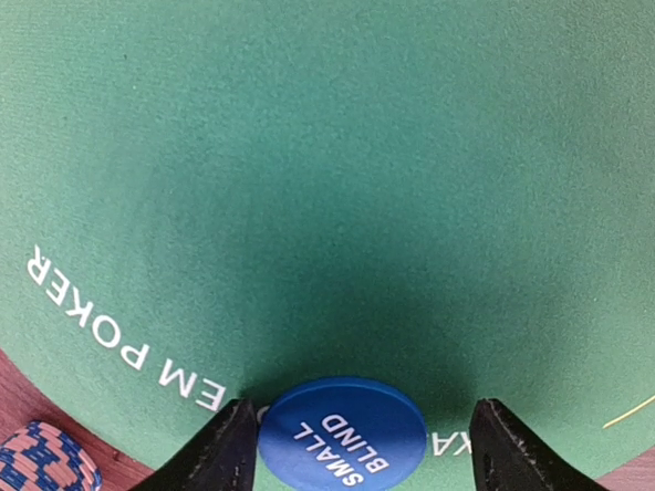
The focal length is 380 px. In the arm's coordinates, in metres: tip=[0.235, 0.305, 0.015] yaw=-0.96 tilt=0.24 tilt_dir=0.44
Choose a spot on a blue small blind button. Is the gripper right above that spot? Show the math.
Blue small blind button: at (338, 432)
Spot straight below the gripper: (365, 424)
Offset right in the image ≈ -0.008 m
Offset up in the image ≈ -0.001 m
Image right, in the arm's axes = (cos(yaw), sin(yaw)) = (cos(-0.96), sin(-0.96)) = (0.574, -0.819)
Image up, in the arm's axes = (-sin(yaw), cos(yaw)) = (0.819, 0.574)
Move = offset right × image right + offset up × image up = -0.008 × (0.574, -0.819) + (-0.001) × (0.819, 0.574) = (-0.005, 0.006) m
Target = tip + move = (0.235, 0.305) + (-0.005, 0.006) = (0.230, 0.311) m
Distance to move = √((-0.005)² + 0.006²) = 0.008 m
Lined up (within 0.02 m)? 0.008 < 0.02, so yes
